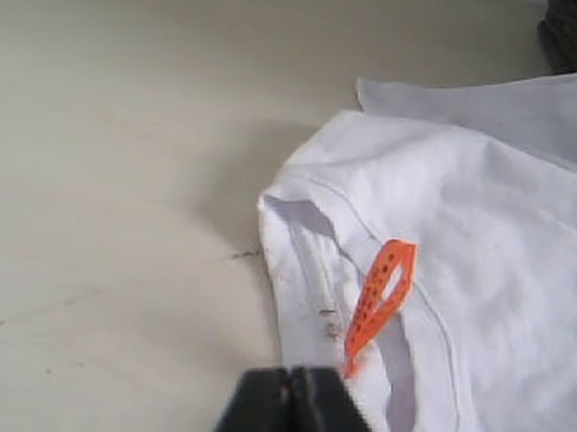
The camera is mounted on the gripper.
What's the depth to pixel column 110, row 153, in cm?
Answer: 40.9cm
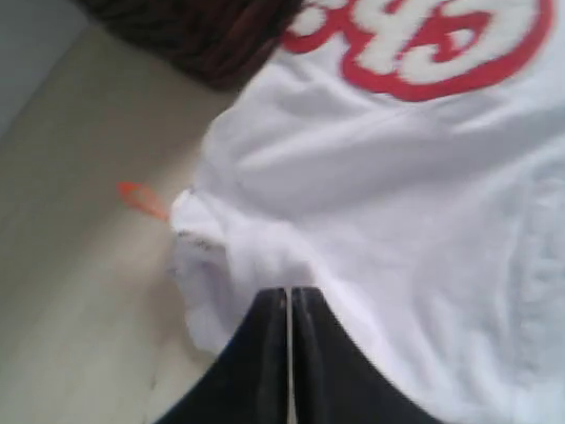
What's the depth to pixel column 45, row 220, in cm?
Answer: 43.1cm
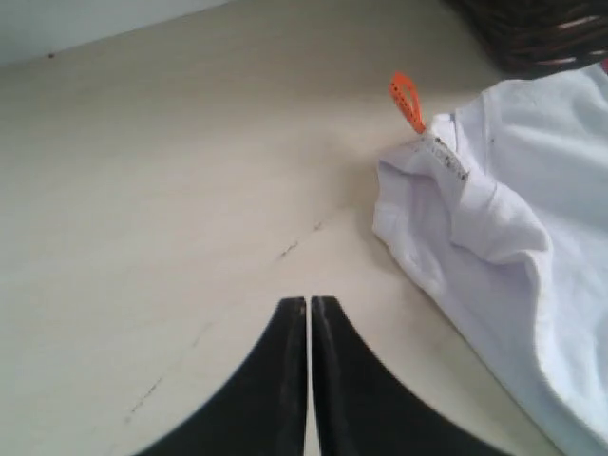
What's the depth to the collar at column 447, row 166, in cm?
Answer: 27.3cm
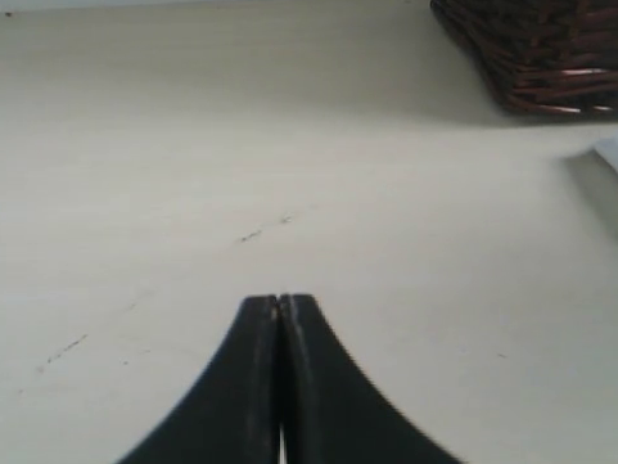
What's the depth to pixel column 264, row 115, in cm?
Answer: 48.3cm
